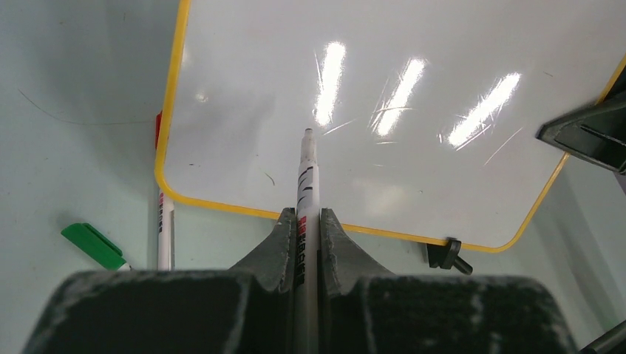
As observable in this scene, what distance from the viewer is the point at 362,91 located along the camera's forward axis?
23.1 cm

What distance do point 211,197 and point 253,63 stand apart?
0.328ft

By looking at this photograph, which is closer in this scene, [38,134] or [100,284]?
[100,284]

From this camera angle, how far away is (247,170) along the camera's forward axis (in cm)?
23.4

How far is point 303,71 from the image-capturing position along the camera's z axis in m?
0.22

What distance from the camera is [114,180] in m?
0.23

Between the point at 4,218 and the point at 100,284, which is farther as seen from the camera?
the point at 4,218

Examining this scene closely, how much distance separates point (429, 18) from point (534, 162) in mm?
177

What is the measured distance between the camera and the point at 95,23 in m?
0.27

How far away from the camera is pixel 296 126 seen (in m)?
0.23

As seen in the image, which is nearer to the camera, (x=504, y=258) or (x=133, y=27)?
(x=133, y=27)

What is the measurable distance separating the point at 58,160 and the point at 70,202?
3.2cm

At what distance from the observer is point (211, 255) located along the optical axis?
0.24 meters

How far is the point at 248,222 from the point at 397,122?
0.473 ft

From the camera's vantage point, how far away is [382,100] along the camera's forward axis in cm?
23.6

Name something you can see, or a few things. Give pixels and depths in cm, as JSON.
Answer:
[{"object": "white marker", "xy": [305, 191], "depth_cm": 13.4}, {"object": "green-capped marker", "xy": [92, 245], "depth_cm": 20.5}]

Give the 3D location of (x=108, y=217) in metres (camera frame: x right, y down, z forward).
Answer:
(-0.143, 0.028, 0.222)

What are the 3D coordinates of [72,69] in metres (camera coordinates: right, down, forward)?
(-0.188, -0.084, 0.248)
